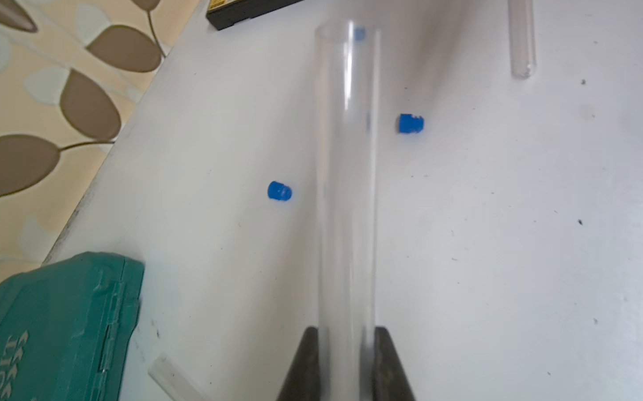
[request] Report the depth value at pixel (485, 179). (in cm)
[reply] 21.3 centimeters from the camera.
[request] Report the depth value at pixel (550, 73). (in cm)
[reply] 21.2 centimeters from the camera.
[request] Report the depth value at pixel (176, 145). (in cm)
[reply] 40.7 centimeters from the camera.
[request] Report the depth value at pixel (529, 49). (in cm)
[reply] 22.4 centimeters from the camera.
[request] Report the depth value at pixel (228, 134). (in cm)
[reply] 36.6 centimeters from the camera.
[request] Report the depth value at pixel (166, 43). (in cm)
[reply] 53.0 centimeters from the camera.
